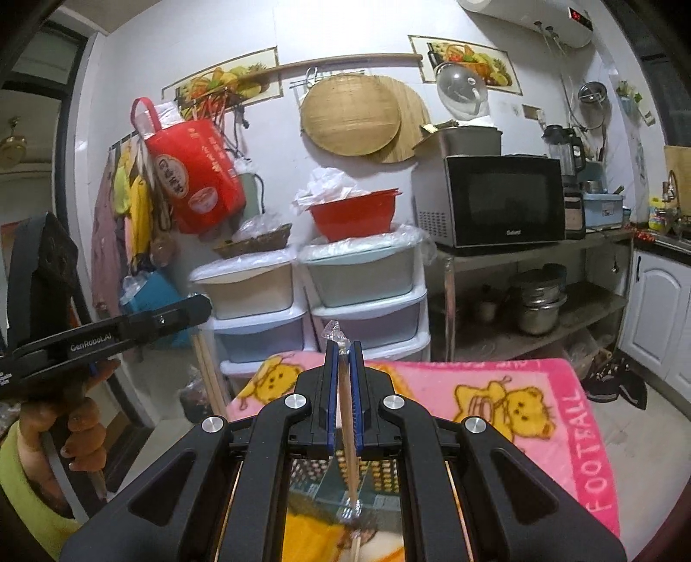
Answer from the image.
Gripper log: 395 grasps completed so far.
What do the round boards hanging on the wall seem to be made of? Wood or bamboo
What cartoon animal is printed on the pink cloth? A yellow bear
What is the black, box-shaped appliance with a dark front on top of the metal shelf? It is a microwave oven.
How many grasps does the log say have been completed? The log says 395 grasps have been completed.
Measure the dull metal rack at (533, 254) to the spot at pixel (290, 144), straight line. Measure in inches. 37.6 in.
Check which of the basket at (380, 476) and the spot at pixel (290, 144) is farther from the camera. The spot at pixel (290, 144).
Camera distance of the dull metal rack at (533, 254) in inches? 26.2 in.
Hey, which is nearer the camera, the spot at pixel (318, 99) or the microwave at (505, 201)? The microwave at (505, 201).
